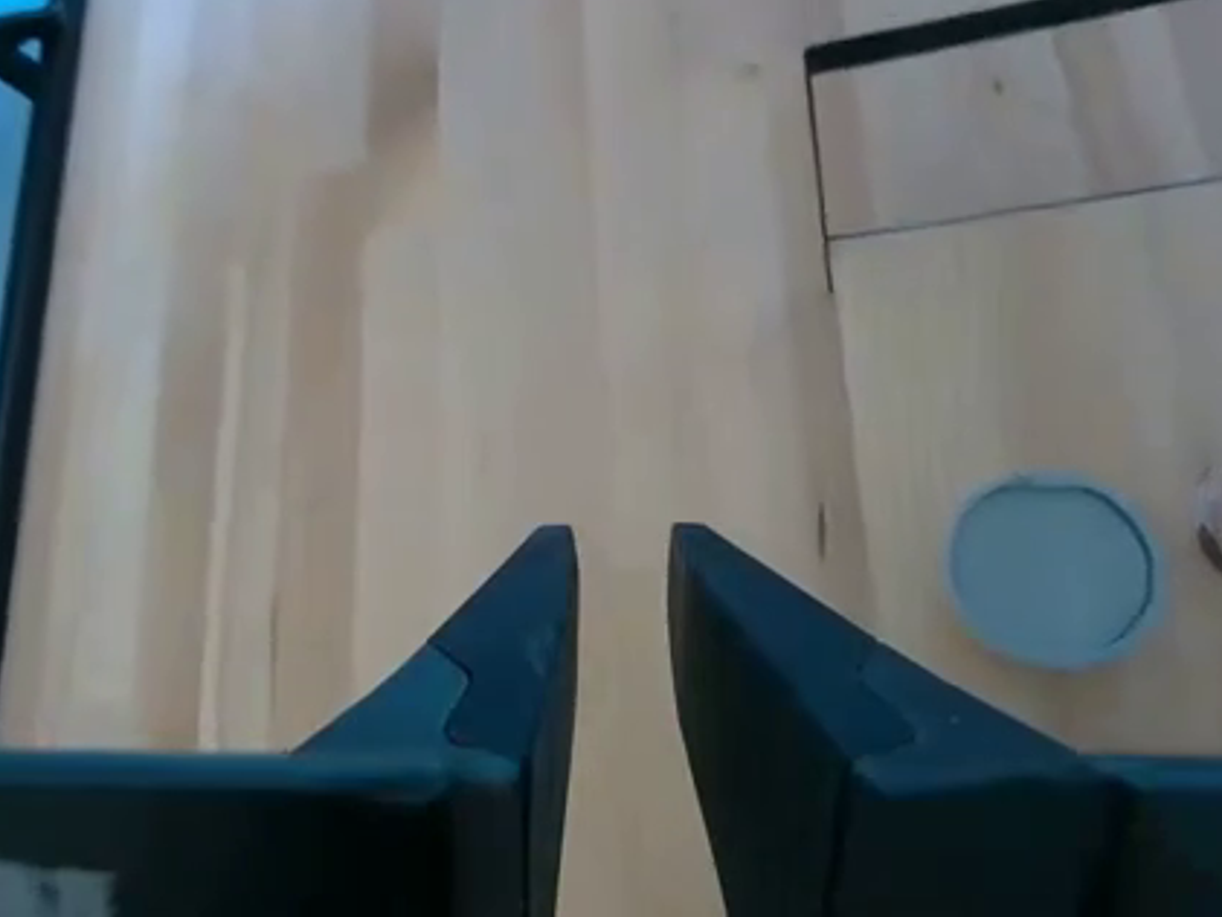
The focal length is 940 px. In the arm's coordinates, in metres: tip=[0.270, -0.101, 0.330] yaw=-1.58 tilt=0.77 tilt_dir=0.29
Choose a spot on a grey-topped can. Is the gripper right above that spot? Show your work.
Grey-topped can: pixel (1055, 570)
Where the gripper would land: (767, 721)
Error right in the picture ≈ 0.103 m
Error up in the picture ≈ 0.041 m
Picture right, in the arm's axes = (cos(yaw), sin(yaw)) = (cos(-1.58), sin(-1.58)) = (-0.009, -1.000)
Picture up, in the arm's axes = (-sin(yaw), cos(yaw)) = (1.000, -0.009)
Move = error right * picture right + error up * picture up = 0.103 * (-0.009, -1.000) + 0.041 * (1.000, -0.009) = (0.040, -0.103) m
Goal = tip + move = (0.270, -0.101) + (0.040, -0.103) = (0.310, -0.204) m
Distance to move = sqrt(0.040^2 + (-0.103)^2) = 0.110 m
Lined up (within 0.02 m)? 0.110 >= 0.02, so no
